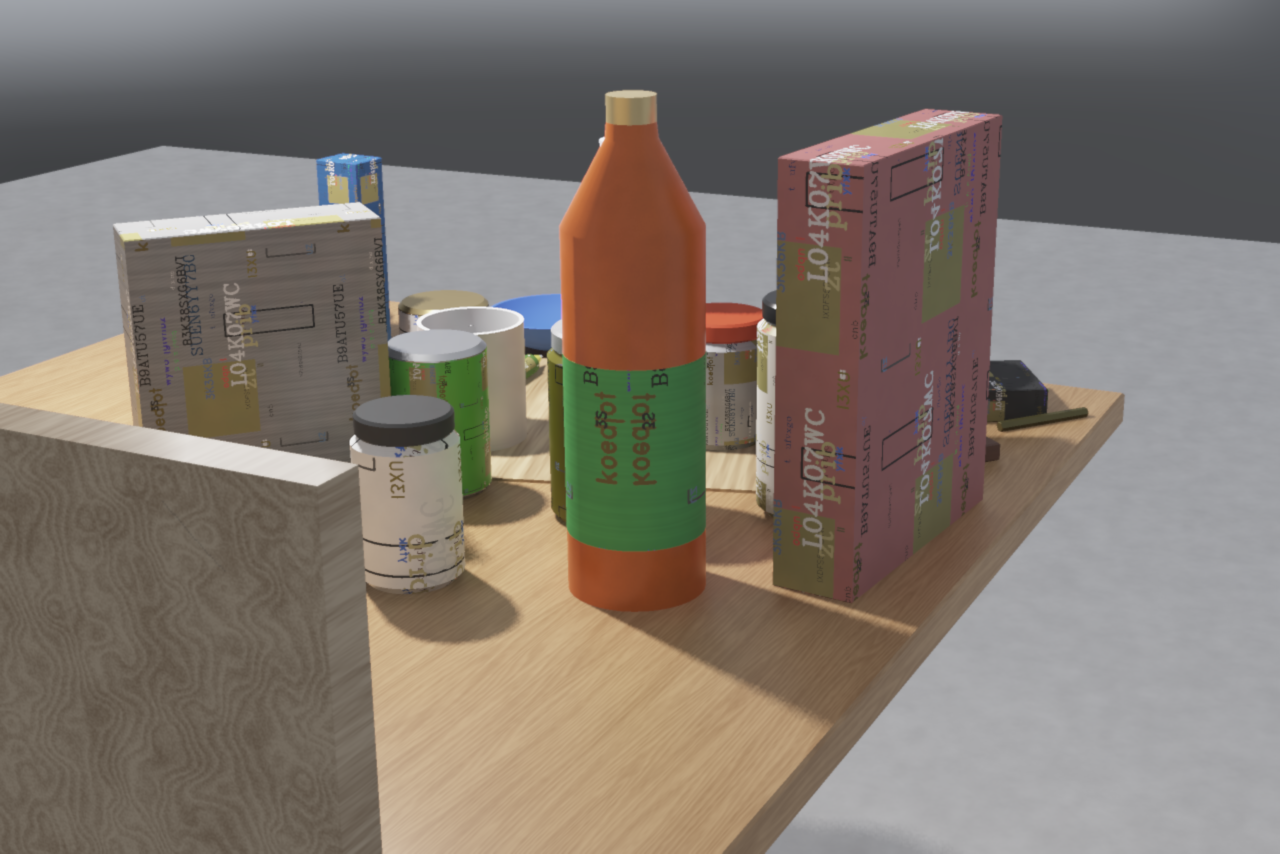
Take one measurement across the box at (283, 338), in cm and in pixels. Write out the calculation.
Actual span ≈ 17.2 cm
Edges: (126, 352), (386, 329)
Span in pixels = sqrt((386 - 126)^2 + (352 - 329)^2) = 261 px
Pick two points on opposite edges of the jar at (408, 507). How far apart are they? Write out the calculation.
Actual span ≈ 12.5 cm
Edges: (402, 395), (413, 593)
Span in pixels = sqrt((413 - 402)^2 + (593 - 395)^2) = 198 px
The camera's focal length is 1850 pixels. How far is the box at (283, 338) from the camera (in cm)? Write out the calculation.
Distance from the camera = focal length * actual span / span in pixels = 1850 * 17.2 / 261 = 121.9 cm
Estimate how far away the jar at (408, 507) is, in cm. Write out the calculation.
Distance from the camera = focal length * actual span / span in pixels = 1850 * 12.5 / 198 = 116.8 cm
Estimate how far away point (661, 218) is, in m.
1.074
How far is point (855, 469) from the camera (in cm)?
112.2
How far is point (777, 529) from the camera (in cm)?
116.4
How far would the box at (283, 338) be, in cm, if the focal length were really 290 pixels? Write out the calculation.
Distance from the camera = focal length * actual span / span in pixels = 290 * 17.2 / 261 = 19.1 cm
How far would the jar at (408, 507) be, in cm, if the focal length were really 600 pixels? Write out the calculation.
Distance from the camera = focal length * actual span / span in pixels = 600 * 12.5 / 198 = 37.9 cm
